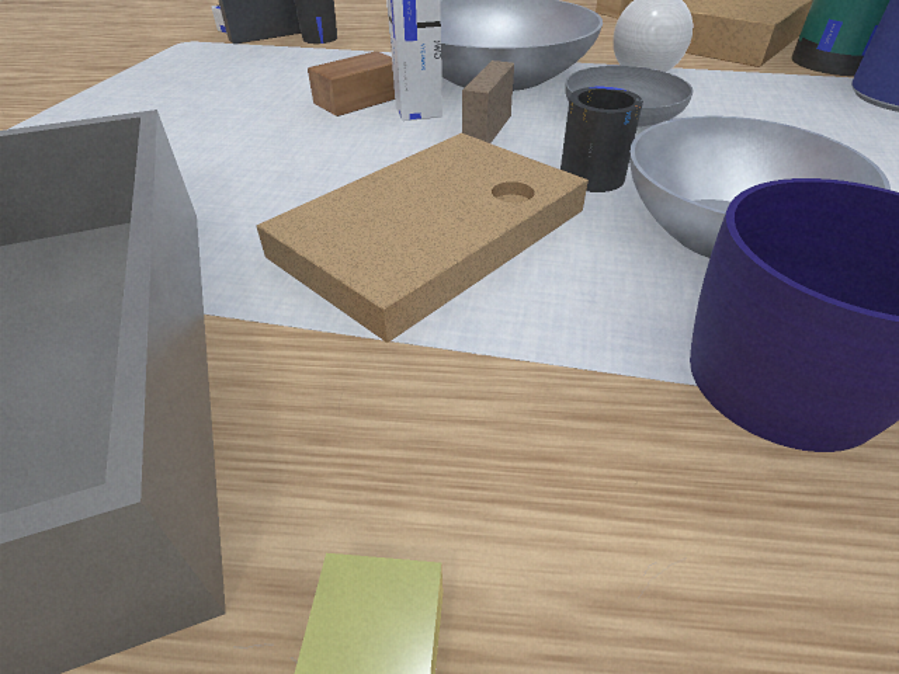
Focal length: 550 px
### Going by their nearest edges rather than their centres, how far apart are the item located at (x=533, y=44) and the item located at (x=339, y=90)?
0.6 in

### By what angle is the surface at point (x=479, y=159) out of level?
0 degrees

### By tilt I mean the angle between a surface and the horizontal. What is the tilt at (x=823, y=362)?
87 degrees

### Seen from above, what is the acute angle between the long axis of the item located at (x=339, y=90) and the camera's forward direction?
51 degrees

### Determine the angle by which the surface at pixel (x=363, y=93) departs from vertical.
0 degrees

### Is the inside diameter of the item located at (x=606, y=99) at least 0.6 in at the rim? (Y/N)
Y

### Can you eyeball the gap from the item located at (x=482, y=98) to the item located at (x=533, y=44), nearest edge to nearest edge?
0.4 in

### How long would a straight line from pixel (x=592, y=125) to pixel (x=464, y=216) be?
3.4 in

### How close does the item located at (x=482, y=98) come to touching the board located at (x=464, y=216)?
0.7 in

